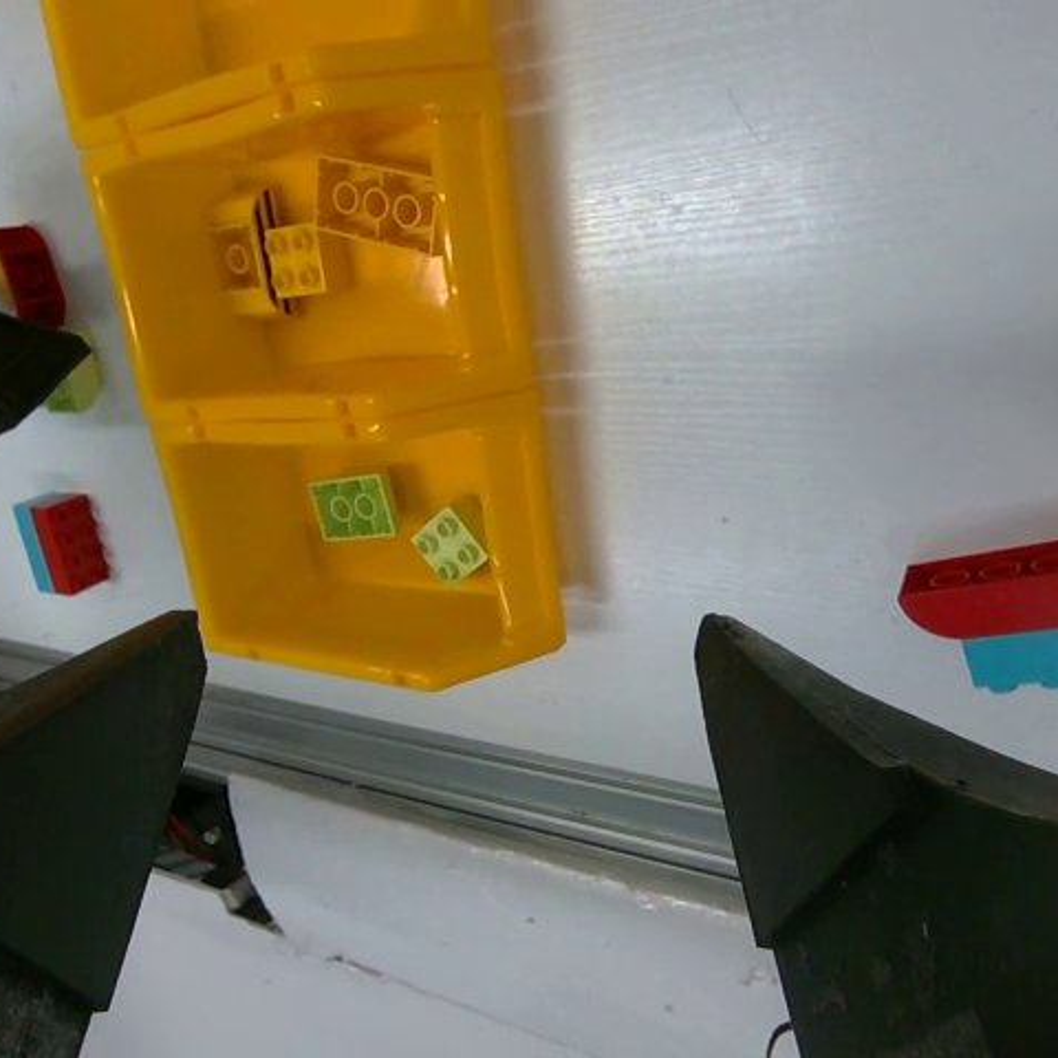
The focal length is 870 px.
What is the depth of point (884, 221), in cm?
29.4
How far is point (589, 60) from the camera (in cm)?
32.5
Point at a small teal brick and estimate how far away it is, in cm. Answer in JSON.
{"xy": [1006, 662], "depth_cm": 29.4}
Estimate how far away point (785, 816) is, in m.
0.106
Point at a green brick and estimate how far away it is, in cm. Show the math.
Position in the image: (355, 508)
Edge pixels: (350, 479), (358, 538)
Size in the image = √((358 − 350)² + (538 − 479)²) = 60 px
True size ≈ 3.0 cm
Depth = focal length × true size ÷ size in the image = 870 × 3.0 ÷ 60 = 43.5 cm
